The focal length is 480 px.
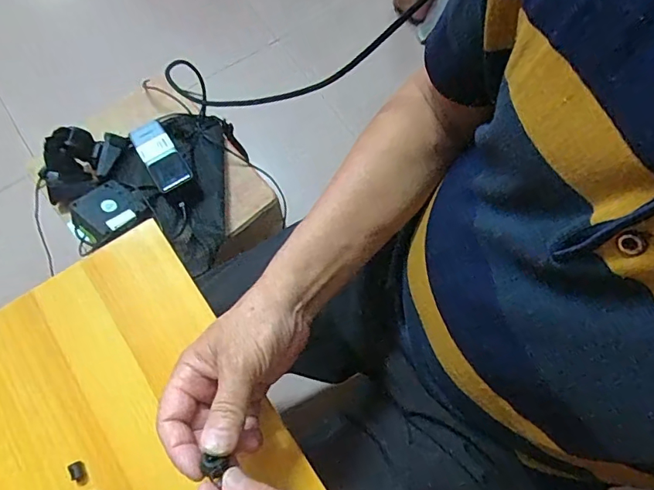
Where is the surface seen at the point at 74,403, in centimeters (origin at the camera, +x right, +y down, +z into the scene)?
(-21.7, 13.7, 41.3)

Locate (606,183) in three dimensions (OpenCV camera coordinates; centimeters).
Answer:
(13.1, -2.9, 22.4)

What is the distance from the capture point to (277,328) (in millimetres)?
340

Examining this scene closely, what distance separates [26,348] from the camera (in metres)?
0.417

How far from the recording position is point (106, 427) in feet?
1.347

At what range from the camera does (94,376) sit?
0.423 meters

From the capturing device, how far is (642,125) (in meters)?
0.203

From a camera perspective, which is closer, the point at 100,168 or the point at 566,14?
the point at 566,14

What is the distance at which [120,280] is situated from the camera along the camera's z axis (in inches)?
17.35

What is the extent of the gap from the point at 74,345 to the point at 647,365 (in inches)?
16.76

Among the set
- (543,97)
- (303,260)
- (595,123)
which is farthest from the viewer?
(303,260)

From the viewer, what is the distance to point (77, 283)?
43.6cm

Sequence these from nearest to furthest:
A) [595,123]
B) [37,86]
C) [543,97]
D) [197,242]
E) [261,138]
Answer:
[595,123] → [543,97] → [197,242] → [261,138] → [37,86]

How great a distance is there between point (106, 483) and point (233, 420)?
0.162m

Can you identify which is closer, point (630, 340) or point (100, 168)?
point (630, 340)

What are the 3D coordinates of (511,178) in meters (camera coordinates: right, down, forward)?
(0.114, -0.041, 0.297)

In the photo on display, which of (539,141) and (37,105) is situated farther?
(37,105)

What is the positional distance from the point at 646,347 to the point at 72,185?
0.795 m

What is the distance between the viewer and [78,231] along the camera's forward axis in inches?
28.37

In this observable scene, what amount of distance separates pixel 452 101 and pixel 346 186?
0.362ft

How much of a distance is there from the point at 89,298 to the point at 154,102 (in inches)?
19.47

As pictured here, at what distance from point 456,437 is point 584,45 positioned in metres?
0.351

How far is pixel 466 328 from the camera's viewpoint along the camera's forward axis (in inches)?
14.11
